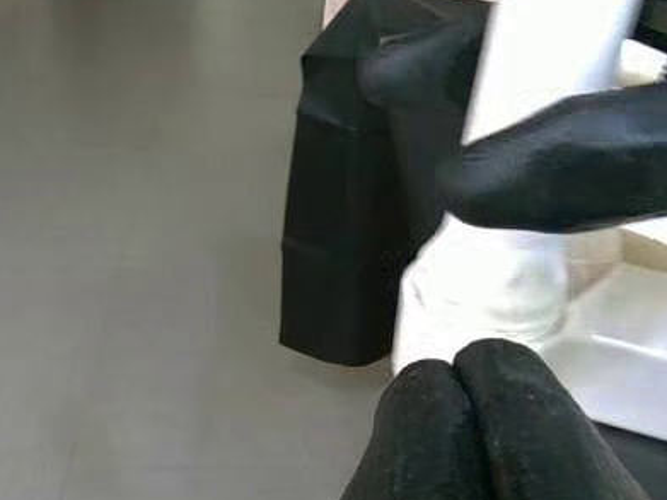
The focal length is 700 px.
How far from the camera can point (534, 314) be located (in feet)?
0.643

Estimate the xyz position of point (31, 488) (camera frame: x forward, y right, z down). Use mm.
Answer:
(924, -391, 313)

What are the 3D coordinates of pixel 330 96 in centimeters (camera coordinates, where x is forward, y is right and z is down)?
(80.9, -0.2, -17.3)

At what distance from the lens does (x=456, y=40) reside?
8.04 inches

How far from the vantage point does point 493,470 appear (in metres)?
0.067

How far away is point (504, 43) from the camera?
0.156 m

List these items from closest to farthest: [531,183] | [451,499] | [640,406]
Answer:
[451,499] → [531,183] → [640,406]

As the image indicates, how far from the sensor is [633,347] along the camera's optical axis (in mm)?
204

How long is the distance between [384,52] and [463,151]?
3.84 inches

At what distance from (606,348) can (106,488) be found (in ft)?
2.840

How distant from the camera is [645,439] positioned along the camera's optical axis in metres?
0.219

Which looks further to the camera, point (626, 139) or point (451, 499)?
point (626, 139)

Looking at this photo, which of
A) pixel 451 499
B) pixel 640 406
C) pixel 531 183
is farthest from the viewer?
pixel 640 406

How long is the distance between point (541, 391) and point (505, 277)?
11.9 centimetres

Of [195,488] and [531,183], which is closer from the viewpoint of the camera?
[531,183]

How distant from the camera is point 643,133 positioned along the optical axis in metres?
0.120

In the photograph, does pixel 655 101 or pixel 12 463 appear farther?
pixel 12 463

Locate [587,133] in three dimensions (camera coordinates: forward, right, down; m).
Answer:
(0.119, 0.045, -0.020)

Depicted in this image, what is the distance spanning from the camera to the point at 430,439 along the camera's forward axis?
0.231ft

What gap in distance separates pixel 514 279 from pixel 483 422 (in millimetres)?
123

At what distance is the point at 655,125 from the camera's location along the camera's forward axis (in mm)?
120

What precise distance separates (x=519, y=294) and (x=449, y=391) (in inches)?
4.71

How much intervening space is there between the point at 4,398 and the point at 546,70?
1.050 meters
